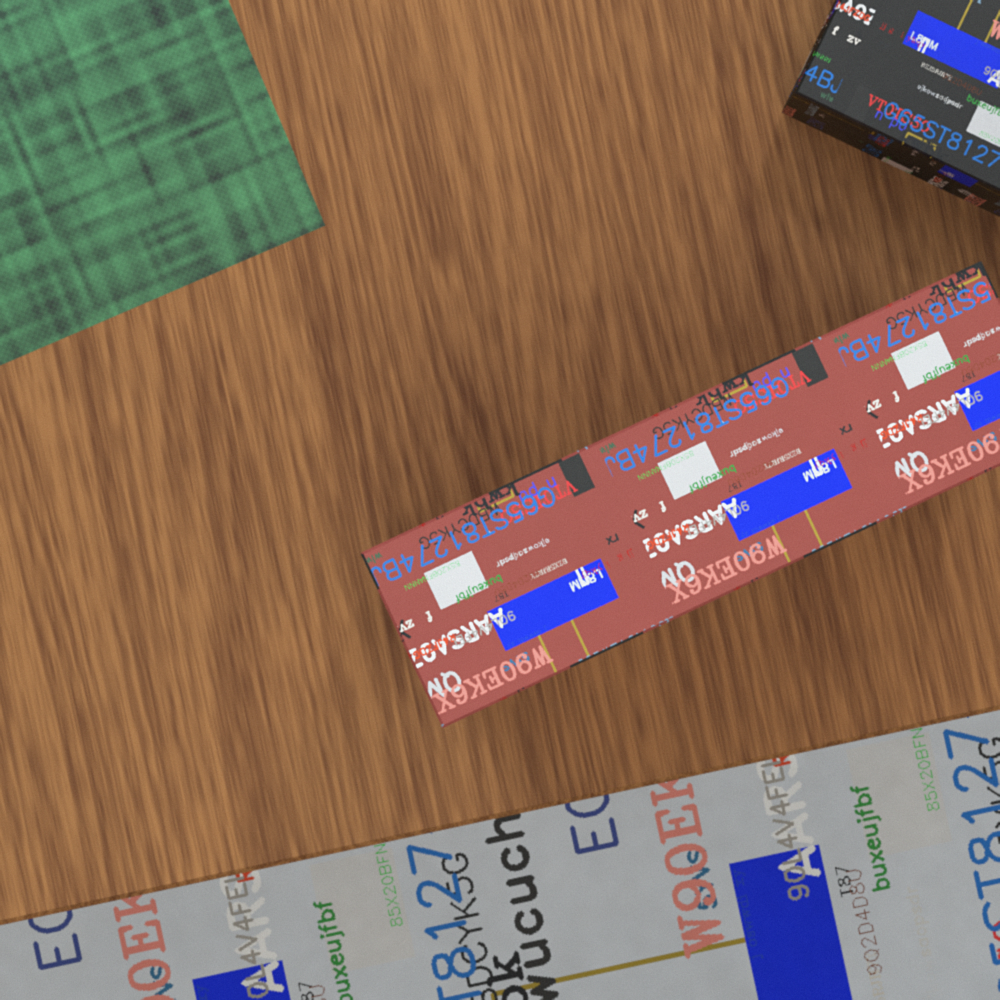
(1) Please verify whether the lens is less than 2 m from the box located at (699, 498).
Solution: yes
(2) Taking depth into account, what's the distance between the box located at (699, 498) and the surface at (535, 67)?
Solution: 0.31 m
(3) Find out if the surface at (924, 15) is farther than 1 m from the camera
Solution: yes
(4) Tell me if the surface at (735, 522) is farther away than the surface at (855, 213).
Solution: no
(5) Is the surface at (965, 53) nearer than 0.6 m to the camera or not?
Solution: no
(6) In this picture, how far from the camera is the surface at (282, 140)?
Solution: 1.40 m
